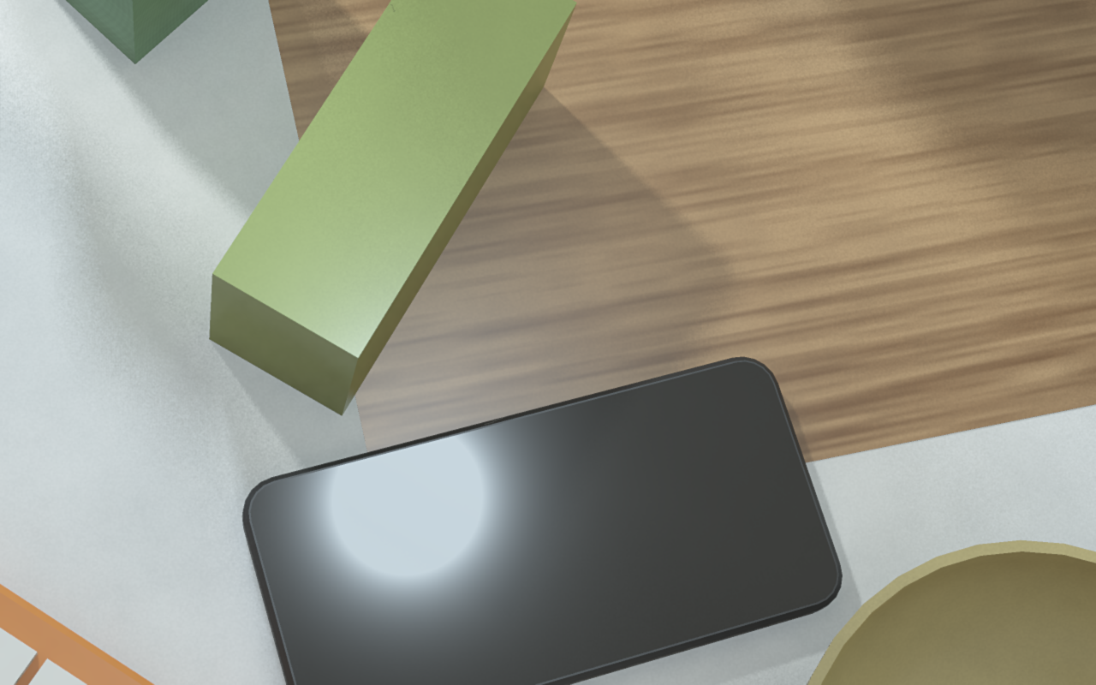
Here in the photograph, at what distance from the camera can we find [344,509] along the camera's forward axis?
1.831 ft

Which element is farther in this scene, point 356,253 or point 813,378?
point 813,378

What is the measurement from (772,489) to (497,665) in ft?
0.295

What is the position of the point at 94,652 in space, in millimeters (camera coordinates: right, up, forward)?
(-113, -77, 532)

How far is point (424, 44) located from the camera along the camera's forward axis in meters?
0.551

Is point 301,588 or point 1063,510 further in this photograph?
point 1063,510

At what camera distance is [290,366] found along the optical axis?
55.8cm

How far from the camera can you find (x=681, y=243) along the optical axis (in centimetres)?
60.5

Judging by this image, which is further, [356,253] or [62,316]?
[62,316]

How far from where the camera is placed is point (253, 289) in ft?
1.719

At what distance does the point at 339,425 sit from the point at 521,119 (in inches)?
3.98

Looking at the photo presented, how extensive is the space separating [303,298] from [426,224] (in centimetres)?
3.7

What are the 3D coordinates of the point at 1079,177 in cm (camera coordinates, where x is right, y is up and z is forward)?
(15.7, 4.9, 63.3)

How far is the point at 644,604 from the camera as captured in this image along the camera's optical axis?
564mm

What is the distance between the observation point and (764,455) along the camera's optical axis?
582 millimetres

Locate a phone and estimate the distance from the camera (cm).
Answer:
[548,539], 56.5 cm

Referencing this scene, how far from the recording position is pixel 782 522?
0.577 metres

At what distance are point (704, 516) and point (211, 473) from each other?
0.132m
